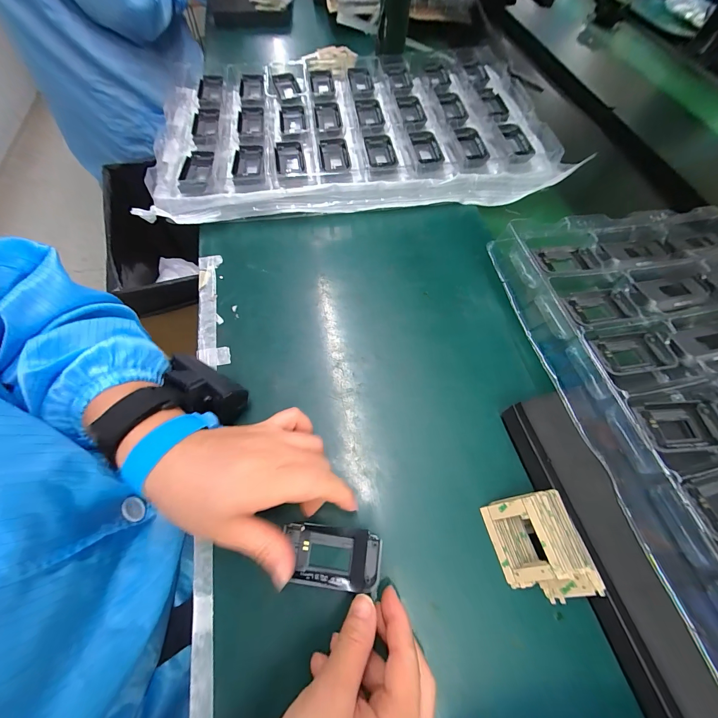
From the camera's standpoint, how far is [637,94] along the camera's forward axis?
2.162 feet

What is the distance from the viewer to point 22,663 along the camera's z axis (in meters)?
0.146

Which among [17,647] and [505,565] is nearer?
[17,647]

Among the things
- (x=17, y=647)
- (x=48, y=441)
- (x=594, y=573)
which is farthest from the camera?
(x=594, y=573)

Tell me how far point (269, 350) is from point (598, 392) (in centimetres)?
30.1

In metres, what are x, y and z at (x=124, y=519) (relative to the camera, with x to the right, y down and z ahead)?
(-0.179, 0.123, 0.241)

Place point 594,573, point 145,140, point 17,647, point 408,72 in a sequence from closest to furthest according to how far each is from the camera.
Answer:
point 17,647 < point 594,573 < point 408,72 < point 145,140

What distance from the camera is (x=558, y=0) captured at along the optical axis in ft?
2.107

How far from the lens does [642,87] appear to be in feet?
2.120

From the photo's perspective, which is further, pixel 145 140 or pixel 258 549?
pixel 145 140

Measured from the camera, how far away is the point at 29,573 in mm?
160

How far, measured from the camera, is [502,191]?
40.3 centimetres

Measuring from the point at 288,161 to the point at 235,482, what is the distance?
391mm

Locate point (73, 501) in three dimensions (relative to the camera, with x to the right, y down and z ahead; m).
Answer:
(-0.177, 0.088, 0.196)

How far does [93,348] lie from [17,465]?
0.298 feet

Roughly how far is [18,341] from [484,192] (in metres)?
0.479

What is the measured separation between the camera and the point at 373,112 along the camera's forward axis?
17.56 inches

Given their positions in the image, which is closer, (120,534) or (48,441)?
(48,441)

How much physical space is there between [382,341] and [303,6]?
656 mm

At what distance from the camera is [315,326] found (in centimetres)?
33.6

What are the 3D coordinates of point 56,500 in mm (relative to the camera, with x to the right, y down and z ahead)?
(-172, 80, 179)

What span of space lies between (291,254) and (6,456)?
0.300 meters

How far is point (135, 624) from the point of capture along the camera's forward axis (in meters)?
0.206
